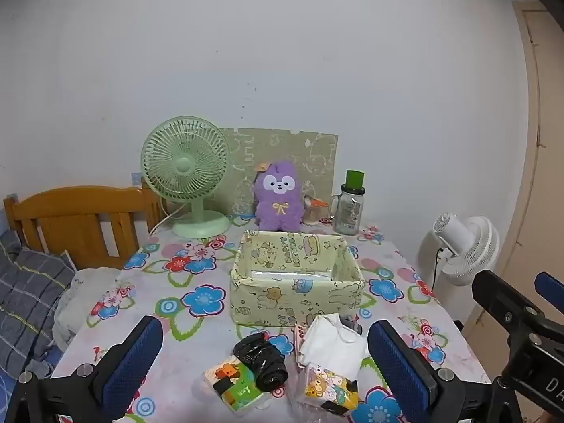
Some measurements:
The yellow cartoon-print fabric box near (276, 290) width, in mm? 193 mm
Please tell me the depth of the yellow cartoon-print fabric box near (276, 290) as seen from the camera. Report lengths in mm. 337 mm
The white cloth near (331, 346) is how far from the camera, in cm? 29.2 cm
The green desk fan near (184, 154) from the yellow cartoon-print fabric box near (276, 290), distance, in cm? 36.8 cm
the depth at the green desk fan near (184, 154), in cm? 50.3 cm
